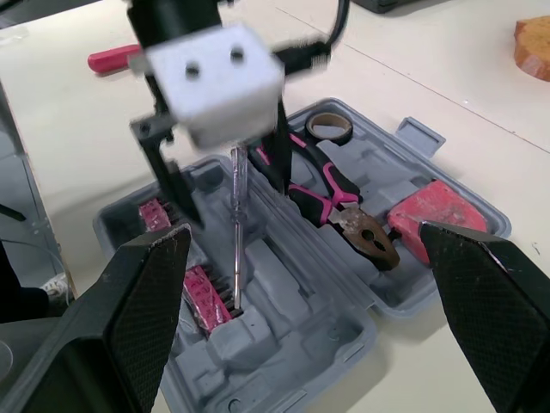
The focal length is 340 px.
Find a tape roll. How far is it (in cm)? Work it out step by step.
Location: (331, 126)
Endpoints: (305, 122), (352, 132)
Span in the image = sqrt((352 - 305)**2 + (132 - 122)**2) = 48 px
Real span ~ 4.3 cm
Distance from the camera = focal length * real span / span in the image = 340 * 4.3 / 48 = 30.5 cm
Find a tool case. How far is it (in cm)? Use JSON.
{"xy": [304, 329], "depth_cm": 20.6}
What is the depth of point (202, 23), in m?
0.166
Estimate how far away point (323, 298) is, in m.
0.215
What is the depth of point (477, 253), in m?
0.075
